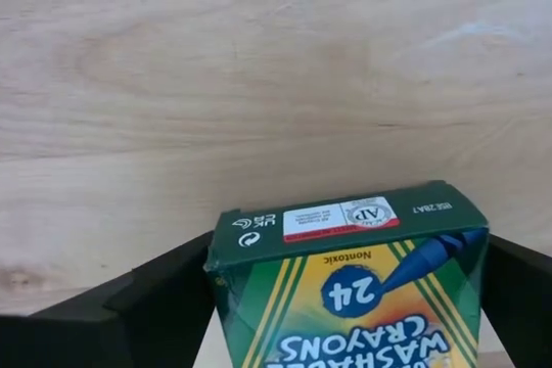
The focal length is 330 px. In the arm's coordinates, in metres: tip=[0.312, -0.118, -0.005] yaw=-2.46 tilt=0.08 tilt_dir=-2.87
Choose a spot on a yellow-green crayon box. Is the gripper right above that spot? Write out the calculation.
Yellow-green crayon box: pixel (346, 275)
Spot straight below the gripper: (346, 245)
Offset right in the image ≈ -0.004 m
Offset up in the image ≈ 0.007 m (as if seen from straight overhead; perspective puts the point's pixel below the landing spot)
Image right, in the arm's axes = (cos(yaw), sin(yaw)) = (cos(-2.46), sin(-2.46)) = (-0.777, -0.630)
Image up, in the arm's axes = (-sin(yaw), cos(yaw)) = (0.630, -0.777)
Move = offset right * image right + offset up * image up = -0.004 * (-0.777, -0.630) + 0.007 * (0.630, -0.777) = (0.008, -0.003) m
Target = tip + move = (0.312, -0.118) + (0.008, -0.003) = (0.320, -0.121) m
Distance to move = sqrt(0.008^2 + (-0.003)^2) = 0.009 m
Lined up (within 0.02 m)? 0.009 < 0.02, so yes
